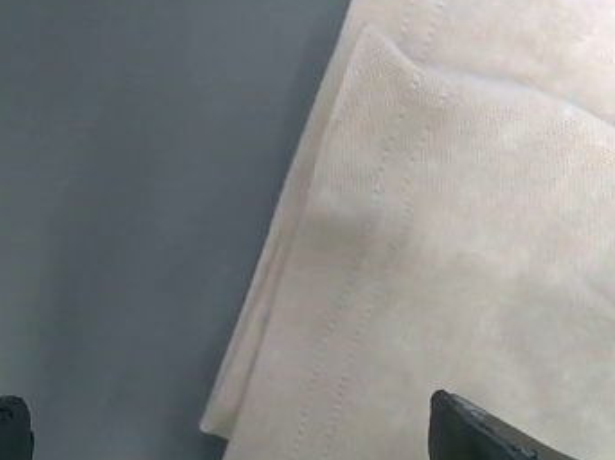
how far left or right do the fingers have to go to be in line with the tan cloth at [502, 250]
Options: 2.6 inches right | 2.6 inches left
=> 2.6 inches right
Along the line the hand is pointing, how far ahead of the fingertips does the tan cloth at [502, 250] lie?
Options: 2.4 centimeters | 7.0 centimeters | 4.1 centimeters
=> 4.1 centimeters
